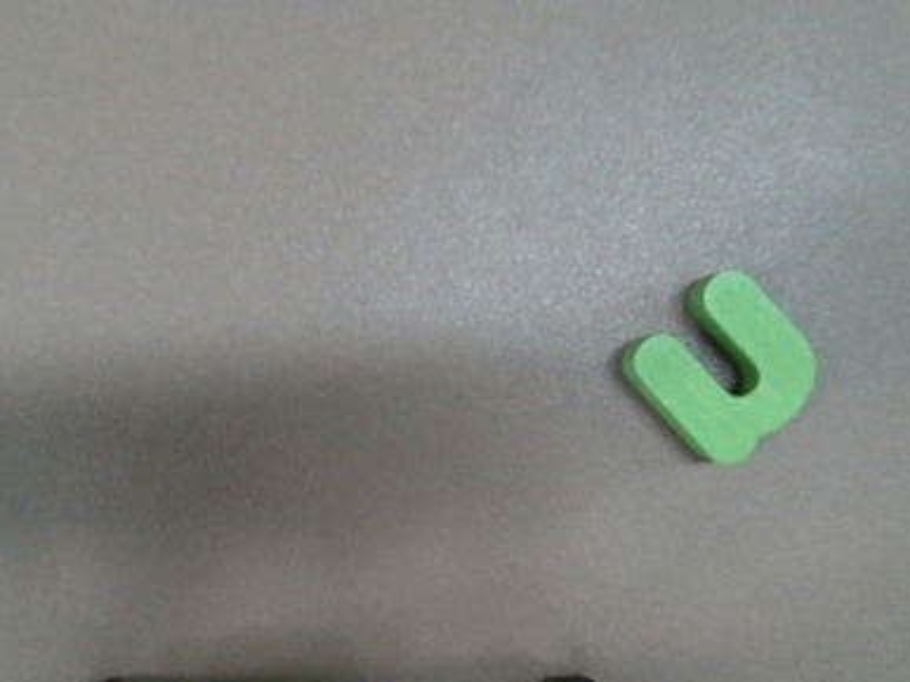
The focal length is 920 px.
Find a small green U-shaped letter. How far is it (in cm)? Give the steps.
Location: (722, 423)
Edge pixels: (668, 421), (784, 314)
Size in the image = sqrt((784 - 668)**2 + (421 - 314)**2) = 158 px
Actual size ~ 2.4 cm
Depth = focal length * actual size / size in the image = 920 * 2.4 / 158 = 14.0 cm
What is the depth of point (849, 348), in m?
0.147
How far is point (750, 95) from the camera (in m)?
0.145
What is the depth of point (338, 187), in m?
0.147
